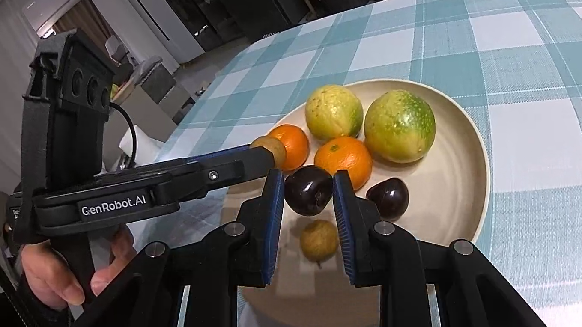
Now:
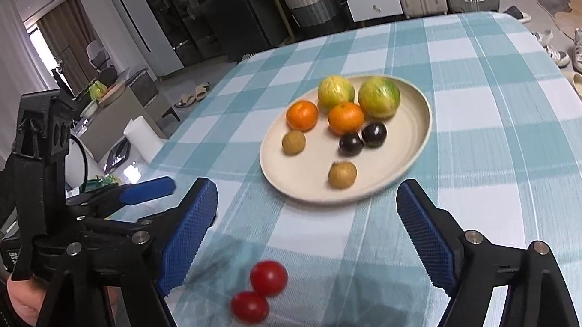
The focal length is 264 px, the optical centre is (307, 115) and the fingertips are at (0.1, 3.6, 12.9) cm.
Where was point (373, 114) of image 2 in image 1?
[390, 159]
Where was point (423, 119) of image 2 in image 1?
[474, 168]
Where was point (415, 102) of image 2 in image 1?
[458, 131]
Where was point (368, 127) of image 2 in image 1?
[379, 188]
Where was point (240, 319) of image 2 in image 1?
out of view
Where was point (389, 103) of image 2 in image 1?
[415, 145]
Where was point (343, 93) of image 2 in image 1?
[341, 118]
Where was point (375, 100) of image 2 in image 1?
[390, 140]
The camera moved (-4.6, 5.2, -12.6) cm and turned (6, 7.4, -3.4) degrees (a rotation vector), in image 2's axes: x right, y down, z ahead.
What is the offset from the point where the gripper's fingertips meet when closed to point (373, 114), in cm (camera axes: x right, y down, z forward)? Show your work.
Match in image 1: (390, 159)
Lens distortion: small
Without the rotation = (390, 159) rotated by (-6, -7.4, 3.4) degrees = (352, 190)
Disparity in y = 190 - 114 = 76 px
Pixels from centre = 190 - 115 = 75 px
Depth = (focal length * move down - pixels from centre * move ahead) / disparity = (264 * 5.2 - 75 * (-12.6)) / 76 = (1372.8 - (-945)) / 76 = 2317.8 / 76 = 30.5 cm
Right of the camera ≈ 7.9 cm
Down from the camera ≈ -0.1 cm
From the fingertips = (right, down, depth) - fingertips = (7.9, -0.1, 30.5) - (0.1, 3.6, 12.9) = (7.8, -3.7, 17.6) cm
Would closing now pinch that exact spot? no
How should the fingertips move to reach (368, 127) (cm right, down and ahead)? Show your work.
Match in image 1: (379, 188)
Lens distortion: small
Without the rotation = (379, 188) rotated by (-6, -7.4, 3.4) degrees = (340, 220)
Disparity in y = 220 - 127 = 93 px
Pixels from centre = 220 - 115 = 105 px
Depth = (focal length * move down - pixels from centre * move ahead) / disparity = (264 * 5.2 - 105 * (-12.6)) / 93 = (1372.8 - (-1323)) / 93 = 2695.8 / 93 = 29.0 cm
Right of the camera ≈ 6.9 cm
Down from the camera ≈ 1.4 cm
From the fingertips = (right, down, depth) - fingertips = (6.9, 1.4, 29.0) - (0.1, 3.6, 12.9) = (6.8, -2.2, 16.1) cm
Would closing now pinch that exact spot? no
